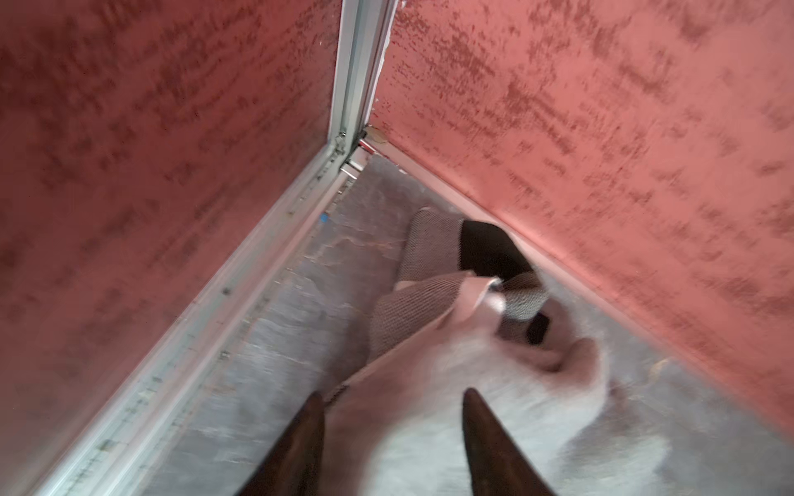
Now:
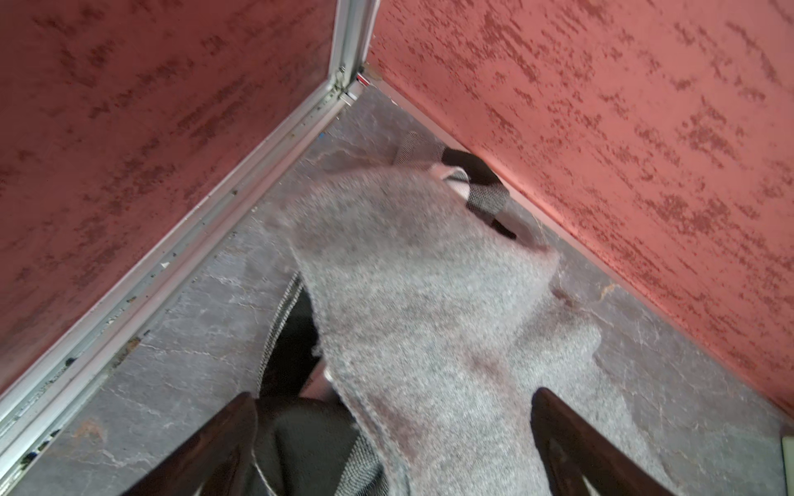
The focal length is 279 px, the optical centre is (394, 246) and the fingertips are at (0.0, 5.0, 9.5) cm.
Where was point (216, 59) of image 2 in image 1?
[190, 184]
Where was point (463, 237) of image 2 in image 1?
[523, 410]
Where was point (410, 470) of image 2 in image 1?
out of view
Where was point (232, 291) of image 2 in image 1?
[220, 445]
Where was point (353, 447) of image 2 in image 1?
out of view
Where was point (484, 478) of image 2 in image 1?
out of view
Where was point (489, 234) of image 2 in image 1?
[549, 395]
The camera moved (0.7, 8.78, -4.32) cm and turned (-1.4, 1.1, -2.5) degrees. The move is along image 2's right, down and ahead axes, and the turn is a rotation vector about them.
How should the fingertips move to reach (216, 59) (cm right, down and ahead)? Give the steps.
In image 1: (190, 184)
Lens distortion: small, but non-square pixels can throw off triangulation
Depth ≈ 21.2 cm
Right of the camera ≈ -13.6 cm
Down from the camera ≈ -13.3 cm
From the fingertips = (right, down, depth) - fingertips = (-13.6, -13.3, 21.2) - (0.0, 5.0, 9.5) = (-13.6, -18.3, 11.7) cm
Between the fingers? no
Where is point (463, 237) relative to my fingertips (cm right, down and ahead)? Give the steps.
In image 1: (523, 410)
Lens distortion: small
Without the rotation = (523, 410) rotated by (1.4, -1.1, 2.5) degrees = (508, 405)
Parallax in y = 405 - 237 = 168 px
Pixels from centre = 405 - 246 = 159 px
Depth = (focal length * move down - pixels from centre * move ahead) / parallax = (279 * 8.78 - 159 * (-4.32)) / 168 = (2449.62 - (-686.88)) / 168 = 3136.5 / 168 = 18.7 cm
Right of the camera = (x - centre x) * depth / focal length = (463 - 394) * 18.7 / 279 = 4.6 cm
Down from the camera = (y - centre y) * depth / focal length = (237 - 246) * 18.7 / 279 = -0.6 cm
From the fingertips = (right, down, depth) - fingertips = (4.6, -0.6, 18.7) - (0.0, 5.0, 9.5) = (4.6, -5.6, 9.2) cm
Between the fingers? no
